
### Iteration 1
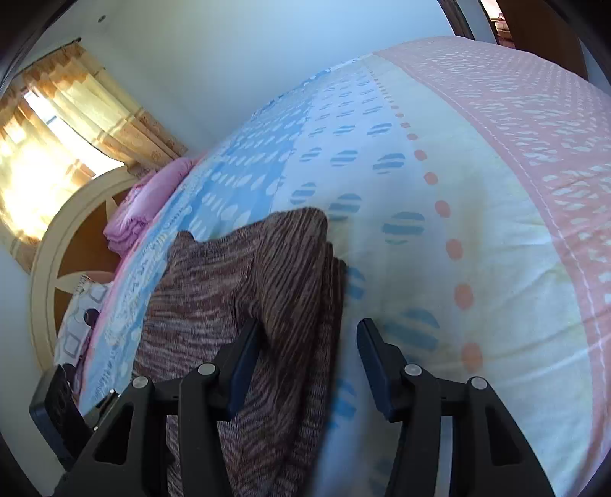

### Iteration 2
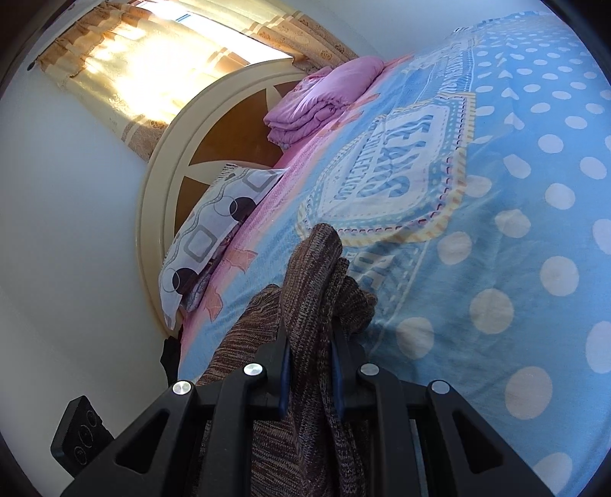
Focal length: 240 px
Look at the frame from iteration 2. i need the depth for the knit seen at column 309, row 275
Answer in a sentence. The image puts the knit seen at column 309, row 275 at a depth of 114 millimeters.
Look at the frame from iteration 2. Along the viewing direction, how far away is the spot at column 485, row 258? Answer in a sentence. The camera is separated from the spot at column 485, row 258 by 107 millimeters.
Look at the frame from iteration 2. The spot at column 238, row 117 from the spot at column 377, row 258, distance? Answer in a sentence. The spot at column 238, row 117 and the spot at column 377, row 258 are 977 millimeters apart.
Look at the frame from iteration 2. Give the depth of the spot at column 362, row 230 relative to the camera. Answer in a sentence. The spot at column 362, row 230 has a depth from the camera of 209 millimeters.
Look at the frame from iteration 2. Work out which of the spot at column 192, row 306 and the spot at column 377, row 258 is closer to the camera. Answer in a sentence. The nearer to the camera, of the spot at column 192, row 306 and the spot at column 377, row 258, is the spot at column 377, row 258.
